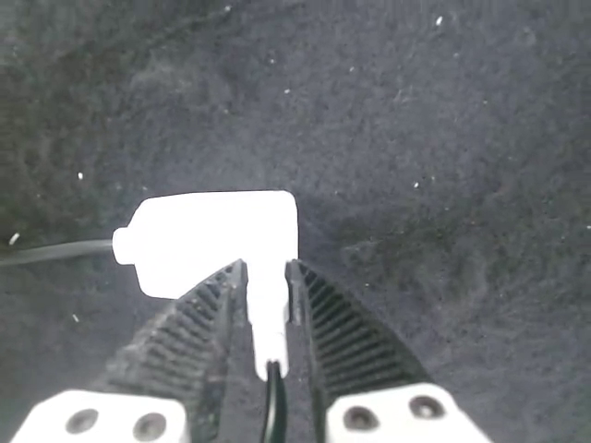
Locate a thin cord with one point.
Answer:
(54, 250)

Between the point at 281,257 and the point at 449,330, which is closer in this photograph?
the point at 281,257

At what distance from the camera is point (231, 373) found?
0.17m

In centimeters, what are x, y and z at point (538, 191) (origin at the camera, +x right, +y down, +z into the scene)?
(7.5, -0.7, 12.7)

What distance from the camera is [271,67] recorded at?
4.42 inches

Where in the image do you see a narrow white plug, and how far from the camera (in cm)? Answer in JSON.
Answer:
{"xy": [269, 323], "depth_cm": 12.0}

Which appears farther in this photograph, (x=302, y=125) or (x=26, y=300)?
(x=26, y=300)

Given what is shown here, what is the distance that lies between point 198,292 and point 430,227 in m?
0.07

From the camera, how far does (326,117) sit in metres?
0.12

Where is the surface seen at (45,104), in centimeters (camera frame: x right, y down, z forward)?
(-6.9, -3.1, 11.8)

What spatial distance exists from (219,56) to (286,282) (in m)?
0.07

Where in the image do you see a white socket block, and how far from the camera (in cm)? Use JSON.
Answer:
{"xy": [212, 235], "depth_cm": 13.2}

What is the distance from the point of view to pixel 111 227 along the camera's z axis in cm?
13.8

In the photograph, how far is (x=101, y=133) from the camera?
0.12 m

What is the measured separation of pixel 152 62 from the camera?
4.42 inches

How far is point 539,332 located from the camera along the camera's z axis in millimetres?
153

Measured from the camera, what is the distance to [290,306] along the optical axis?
12.4 centimetres

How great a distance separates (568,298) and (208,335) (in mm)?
125

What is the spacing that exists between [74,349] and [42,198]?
66 mm

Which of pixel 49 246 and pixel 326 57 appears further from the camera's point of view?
pixel 49 246
